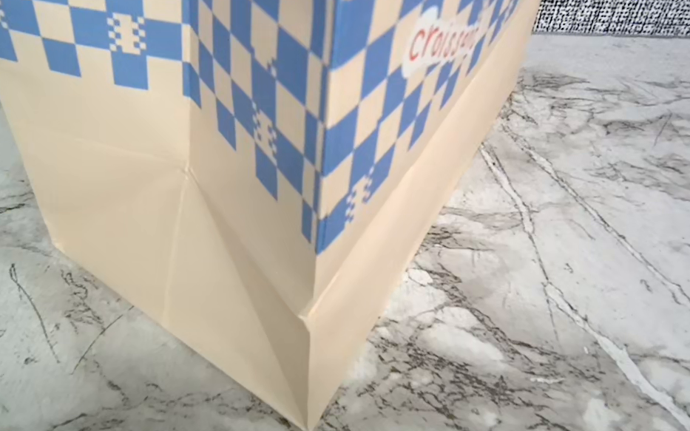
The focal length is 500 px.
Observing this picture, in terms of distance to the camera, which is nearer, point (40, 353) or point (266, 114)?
point (266, 114)

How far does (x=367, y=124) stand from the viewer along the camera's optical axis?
0.121 metres

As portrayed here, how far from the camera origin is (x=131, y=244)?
0.606 feet

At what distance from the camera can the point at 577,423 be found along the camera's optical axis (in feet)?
0.677

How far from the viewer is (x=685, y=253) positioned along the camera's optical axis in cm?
27.5

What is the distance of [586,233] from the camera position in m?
0.274

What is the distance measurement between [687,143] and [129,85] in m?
0.333

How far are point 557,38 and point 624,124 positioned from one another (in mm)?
101

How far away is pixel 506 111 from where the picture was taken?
33.9cm

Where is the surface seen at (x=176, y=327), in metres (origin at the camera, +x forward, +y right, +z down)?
(0.195, -0.070, 0.043)

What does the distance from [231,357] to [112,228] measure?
0.067 metres

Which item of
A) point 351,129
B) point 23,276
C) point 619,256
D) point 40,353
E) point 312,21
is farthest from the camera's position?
point 619,256

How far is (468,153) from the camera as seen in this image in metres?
0.279

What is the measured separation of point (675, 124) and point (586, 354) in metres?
0.195

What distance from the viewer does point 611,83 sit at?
0.375 meters

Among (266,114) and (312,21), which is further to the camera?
(266,114)

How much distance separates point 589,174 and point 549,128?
0.130 feet

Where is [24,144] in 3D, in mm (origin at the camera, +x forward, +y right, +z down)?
(167, -120, -25)

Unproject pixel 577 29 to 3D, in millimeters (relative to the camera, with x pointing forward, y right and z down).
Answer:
(433, 183, -143)

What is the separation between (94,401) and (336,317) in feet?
0.324

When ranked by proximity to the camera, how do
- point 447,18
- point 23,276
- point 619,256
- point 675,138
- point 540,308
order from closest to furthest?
1. point 447,18
2. point 23,276
3. point 540,308
4. point 619,256
5. point 675,138

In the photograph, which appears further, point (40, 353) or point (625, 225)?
point (625, 225)

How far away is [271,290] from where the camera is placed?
0.495 ft
